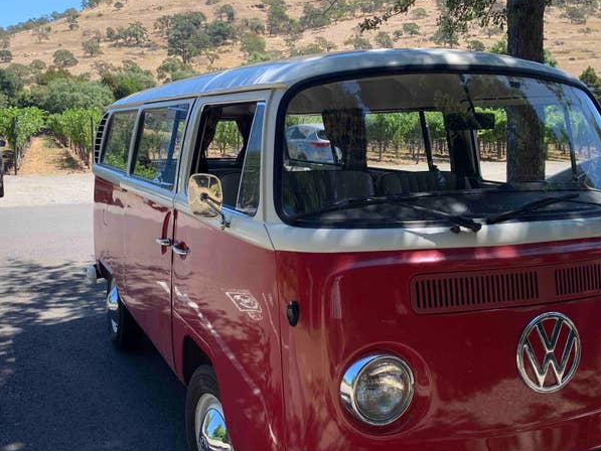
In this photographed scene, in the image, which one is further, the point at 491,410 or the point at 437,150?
the point at 437,150

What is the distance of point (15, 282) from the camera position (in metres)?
7.98

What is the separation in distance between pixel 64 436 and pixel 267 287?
2.37m

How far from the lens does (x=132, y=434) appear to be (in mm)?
4117

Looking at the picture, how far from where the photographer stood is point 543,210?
2693 mm

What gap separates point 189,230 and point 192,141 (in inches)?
19.3

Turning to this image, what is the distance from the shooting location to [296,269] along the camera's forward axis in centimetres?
232

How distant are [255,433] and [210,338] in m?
0.57

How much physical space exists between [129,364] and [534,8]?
4.48 meters

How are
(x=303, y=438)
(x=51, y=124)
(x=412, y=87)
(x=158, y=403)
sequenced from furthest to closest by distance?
(x=51, y=124), (x=158, y=403), (x=412, y=87), (x=303, y=438)

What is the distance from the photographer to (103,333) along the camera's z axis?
6108 mm

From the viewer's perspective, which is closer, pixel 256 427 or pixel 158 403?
pixel 256 427

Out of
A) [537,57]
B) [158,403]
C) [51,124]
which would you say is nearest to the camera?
[158,403]

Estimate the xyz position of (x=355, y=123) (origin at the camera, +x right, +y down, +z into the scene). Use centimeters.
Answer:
(24, -45, 288)

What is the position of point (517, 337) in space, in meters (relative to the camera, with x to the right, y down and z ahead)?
(0.80, 0.41, 2.45)

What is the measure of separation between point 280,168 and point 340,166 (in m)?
0.32

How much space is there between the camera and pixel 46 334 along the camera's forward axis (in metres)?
6.10

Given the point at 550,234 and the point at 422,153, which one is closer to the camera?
the point at 550,234

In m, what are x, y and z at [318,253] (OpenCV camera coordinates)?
(0.06, 0.10, 2.30)

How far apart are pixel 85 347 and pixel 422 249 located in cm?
420

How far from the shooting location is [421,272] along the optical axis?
233cm

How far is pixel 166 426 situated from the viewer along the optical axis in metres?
4.23

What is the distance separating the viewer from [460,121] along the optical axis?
320 centimetres
